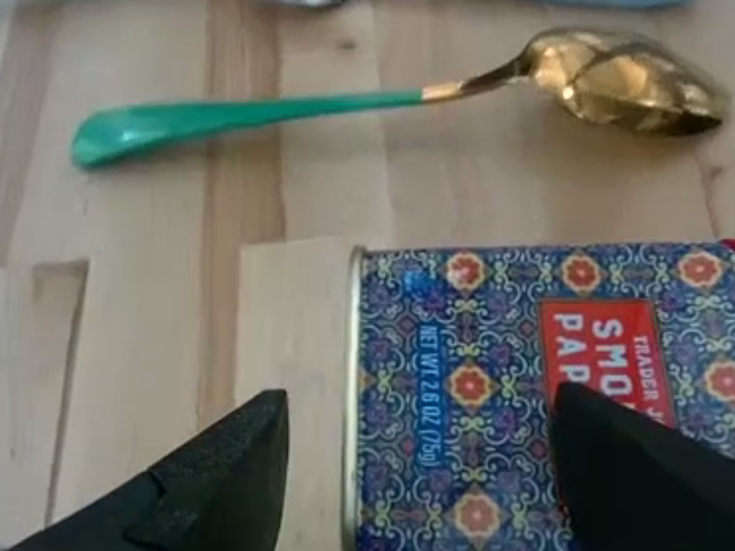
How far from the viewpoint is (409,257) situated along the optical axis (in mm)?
128

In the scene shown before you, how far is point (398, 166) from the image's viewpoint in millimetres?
192

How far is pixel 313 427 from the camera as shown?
0.16m

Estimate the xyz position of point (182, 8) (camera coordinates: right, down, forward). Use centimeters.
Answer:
(-6.7, -9.7, 23.5)

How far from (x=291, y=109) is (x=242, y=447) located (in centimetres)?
13.3

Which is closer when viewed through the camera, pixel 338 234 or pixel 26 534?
pixel 26 534

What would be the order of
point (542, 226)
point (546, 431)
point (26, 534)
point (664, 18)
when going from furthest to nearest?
1. point (664, 18)
2. point (542, 226)
3. point (26, 534)
4. point (546, 431)

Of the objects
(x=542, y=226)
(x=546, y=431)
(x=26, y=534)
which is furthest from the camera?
(x=542, y=226)

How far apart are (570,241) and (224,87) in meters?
0.12

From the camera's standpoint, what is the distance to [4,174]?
0.20 m

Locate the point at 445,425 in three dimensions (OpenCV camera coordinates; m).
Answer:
(0.014, 0.026, 0.111)

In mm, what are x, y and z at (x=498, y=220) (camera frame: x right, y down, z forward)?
(37, -15, 180)

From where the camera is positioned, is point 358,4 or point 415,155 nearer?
point 415,155

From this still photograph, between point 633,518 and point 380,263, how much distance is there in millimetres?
67

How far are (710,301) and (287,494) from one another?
0.328 feet

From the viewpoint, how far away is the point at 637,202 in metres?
0.18

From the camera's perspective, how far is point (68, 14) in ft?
0.79

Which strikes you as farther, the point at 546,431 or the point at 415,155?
the point at 415,155

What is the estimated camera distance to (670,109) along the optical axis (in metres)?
0.18

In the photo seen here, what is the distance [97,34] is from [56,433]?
147mm

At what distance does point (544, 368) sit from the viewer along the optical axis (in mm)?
114

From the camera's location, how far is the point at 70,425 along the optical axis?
0.16m

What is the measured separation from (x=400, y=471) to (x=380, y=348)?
0.075ft
